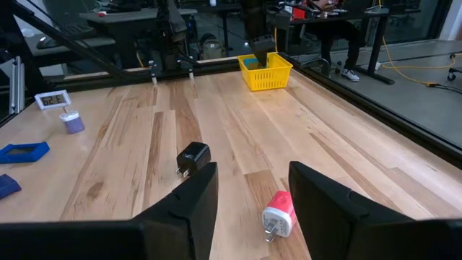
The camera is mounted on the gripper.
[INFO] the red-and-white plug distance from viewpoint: 22.0 centimetres
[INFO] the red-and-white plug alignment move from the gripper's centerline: right by 3.1 centimetres, down by 9.8 centimetres
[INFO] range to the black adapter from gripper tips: 21.1 centimetres
